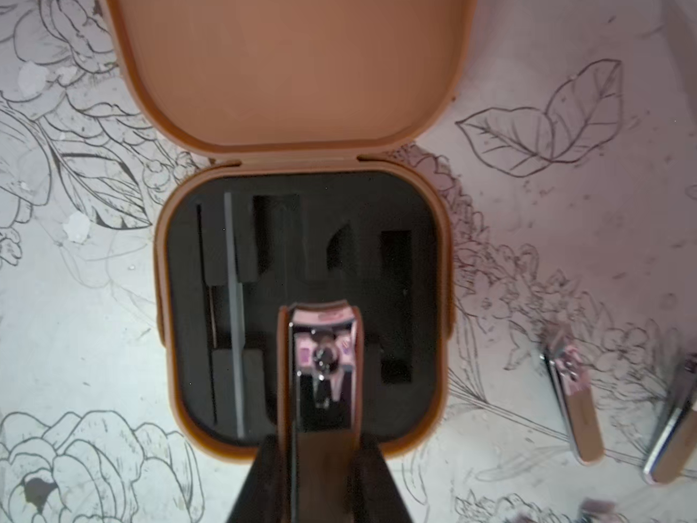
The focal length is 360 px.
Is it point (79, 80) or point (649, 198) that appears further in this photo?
point (649, 198)

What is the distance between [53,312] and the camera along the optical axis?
0.144 meters

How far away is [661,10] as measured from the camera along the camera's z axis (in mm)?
147

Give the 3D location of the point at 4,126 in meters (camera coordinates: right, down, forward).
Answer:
(-0.141, -0.051, 0.133)

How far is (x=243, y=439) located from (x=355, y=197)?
0.098m

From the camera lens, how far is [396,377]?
145 mm

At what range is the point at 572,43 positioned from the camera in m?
0.146

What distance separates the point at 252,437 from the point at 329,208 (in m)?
0.089

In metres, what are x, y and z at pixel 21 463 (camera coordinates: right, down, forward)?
(-0.146, 0.084, 0.150)

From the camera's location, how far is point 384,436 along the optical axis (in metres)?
0.147

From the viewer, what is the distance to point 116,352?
0.148 metres

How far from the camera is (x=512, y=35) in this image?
0.144 metres

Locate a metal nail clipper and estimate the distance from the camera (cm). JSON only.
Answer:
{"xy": [321, 371], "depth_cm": 8.2}

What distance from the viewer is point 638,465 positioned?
17.2 cm

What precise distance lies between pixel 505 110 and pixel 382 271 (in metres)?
0.077

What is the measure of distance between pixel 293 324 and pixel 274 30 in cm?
8.9

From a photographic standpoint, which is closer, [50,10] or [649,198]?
[50,10]
